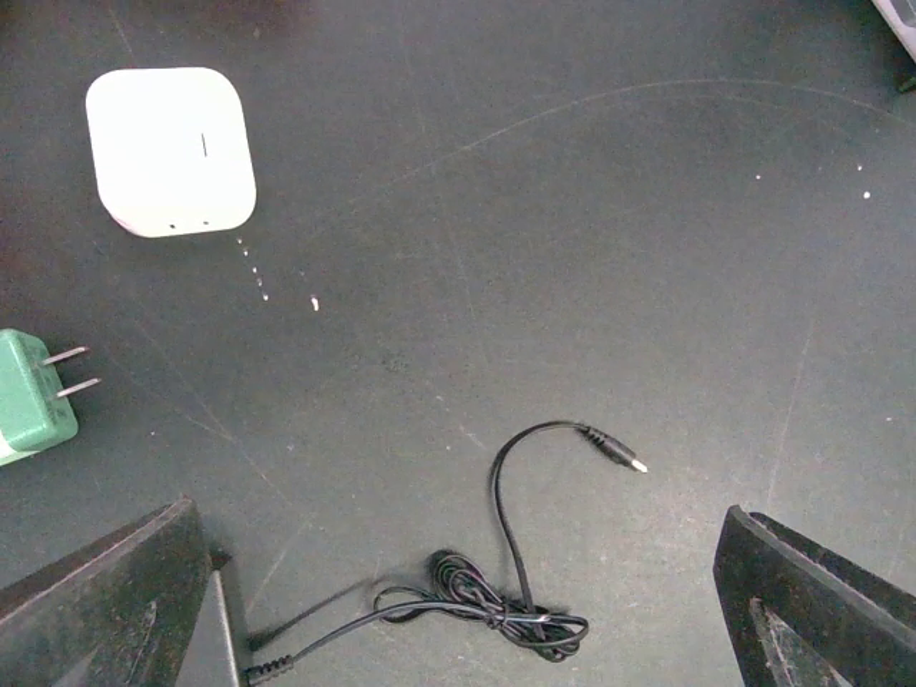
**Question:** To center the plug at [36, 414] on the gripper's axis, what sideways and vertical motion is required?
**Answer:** Left 0.14 m / down 0.03 m

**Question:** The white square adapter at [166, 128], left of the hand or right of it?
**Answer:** Left

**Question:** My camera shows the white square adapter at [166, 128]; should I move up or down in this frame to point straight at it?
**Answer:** Up

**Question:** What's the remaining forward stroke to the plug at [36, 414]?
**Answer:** Approx. 0.08 m

